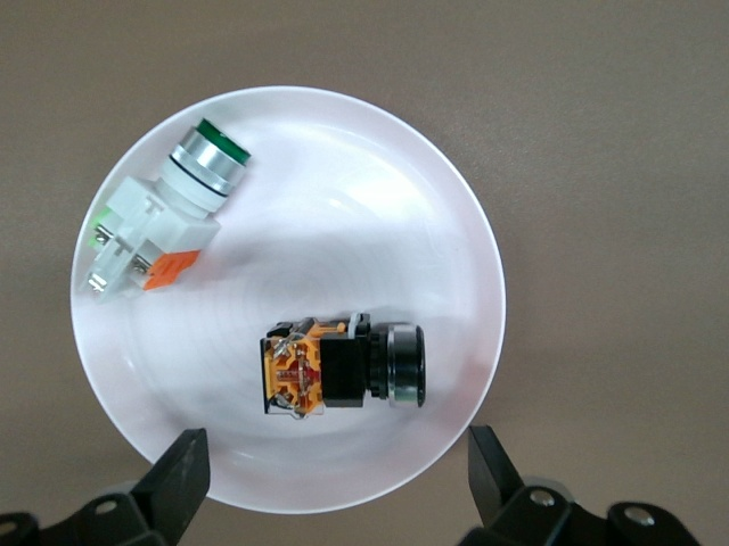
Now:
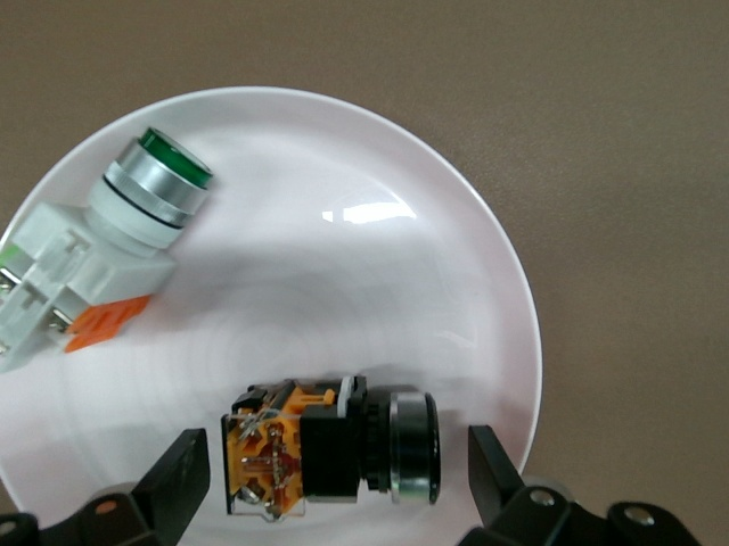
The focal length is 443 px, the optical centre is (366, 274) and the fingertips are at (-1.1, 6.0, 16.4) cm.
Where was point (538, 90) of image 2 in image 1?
[508, 85]
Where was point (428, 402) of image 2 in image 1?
[418, 331]
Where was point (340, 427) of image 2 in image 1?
[350, 347]
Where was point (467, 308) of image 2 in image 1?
[450, 262]
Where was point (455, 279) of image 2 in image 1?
[440, 238]
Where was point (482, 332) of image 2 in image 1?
[461, 282]
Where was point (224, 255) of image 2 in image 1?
[258, 219]
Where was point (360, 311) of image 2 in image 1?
[365, 263]
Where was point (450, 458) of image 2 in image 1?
[435, 380]
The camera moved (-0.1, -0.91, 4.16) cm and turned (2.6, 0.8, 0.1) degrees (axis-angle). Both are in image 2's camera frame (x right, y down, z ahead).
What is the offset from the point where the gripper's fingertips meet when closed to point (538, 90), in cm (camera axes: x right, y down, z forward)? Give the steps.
In image 1: (508, 85)
Lens distortion: small
Without the rotation = (508, 85) rotated by (-2.6, -0.8, -0.1) degrees = (498, 109)
Shift in x = 498 - 538 = -40 px
Pixels from centre = 498 - 366 = 132 px
Depth = (focal length × move right - pixels from centre × move ahead) / shift = (443 × (-0.1) - 132 × 4.16) / (-40) = (-44.3 - 549.12) / (-40) = -593.42 / (-40) = 14.8 cm
Right of the camera = (x - centre x) × depth / focal length = (538 - 366) × 14.8 / 443 = 5.7 cm
Down from the camera = (y - centre y) × depth / focal length = (90 - 274) × 14.8 / 443 = -6.1 cm
Offset = (right, down, depth) - fingertips = (5.7, -6.1, 14.8) - (-1.1, 6.0, 16.4) = (6.8, -12.1, -1.6) cm
Between the fingers? no
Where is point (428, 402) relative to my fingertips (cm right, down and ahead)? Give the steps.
In image 1: (418, 331)
Lens distortion: small
Without the rotation = (418, 331) rotated by (-2.6, -0.8, -0.1) degrees = (412, 351)
Shift in y = 351 - 402 = -51 px
Pixels from centre = 351 - 274 = 77 px
Depth = (focal length × move down - pixels from centre × move ahead) / shift = (443 × (-0.91) - 77 × 4.16) / (-51) = (-403.13 - 320.32) / (-51) = -723.45 / (-51) = 14.2 cm
Right of the camera = (x - centre x) × depth / focal length = (428 - 366) × 14.2 / 443 = 2.0 cm
Down from the camera = (y - centre y) × depth / focal length = (402 - 274) × 14.2 / 443 = 4.1 cm
Offset = (right, down, depth) - fingertips = (2.0, 4.1, 14.2) - (-1.1, 6.0, 16.4) = (3.1, -1.9, -2.2) cm
Between the fingers? no
